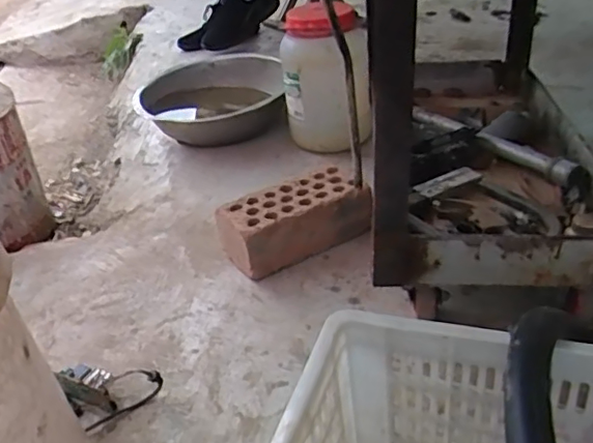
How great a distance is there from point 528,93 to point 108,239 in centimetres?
85.3

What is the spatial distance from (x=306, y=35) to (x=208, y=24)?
1042 millimetres

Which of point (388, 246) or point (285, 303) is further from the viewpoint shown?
point (285, 303)

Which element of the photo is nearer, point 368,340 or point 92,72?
point 368,340

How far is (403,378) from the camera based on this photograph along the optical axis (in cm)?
50.5

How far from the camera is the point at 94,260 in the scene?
1.068 meters

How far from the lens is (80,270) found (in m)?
1.055

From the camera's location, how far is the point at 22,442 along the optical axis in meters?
0.489

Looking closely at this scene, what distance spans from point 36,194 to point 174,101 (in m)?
0.417

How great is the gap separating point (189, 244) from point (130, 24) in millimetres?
2033

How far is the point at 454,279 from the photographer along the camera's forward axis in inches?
28.28

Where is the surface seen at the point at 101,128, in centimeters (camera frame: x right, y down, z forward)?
(-68.3, -32.4, 207.5)

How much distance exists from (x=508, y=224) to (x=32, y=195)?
42.07 inches

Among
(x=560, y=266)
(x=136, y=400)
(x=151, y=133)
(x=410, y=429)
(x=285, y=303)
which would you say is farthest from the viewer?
(x=151, y=133)

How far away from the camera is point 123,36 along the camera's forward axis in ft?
8.070

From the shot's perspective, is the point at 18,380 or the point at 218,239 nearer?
the point at 18,380

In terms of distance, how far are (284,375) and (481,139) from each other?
0.507 meters

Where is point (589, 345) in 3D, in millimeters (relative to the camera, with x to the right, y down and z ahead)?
(217, 92, 440)

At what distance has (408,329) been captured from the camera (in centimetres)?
47.1

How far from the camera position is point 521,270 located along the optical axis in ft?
2.308

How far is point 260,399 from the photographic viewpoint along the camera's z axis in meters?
0.727

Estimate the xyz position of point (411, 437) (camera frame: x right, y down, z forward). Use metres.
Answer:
(0.105, 0.198, 0.543)

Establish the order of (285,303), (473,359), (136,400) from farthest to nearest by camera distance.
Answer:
(285,303)
(136,400)
(473,359)
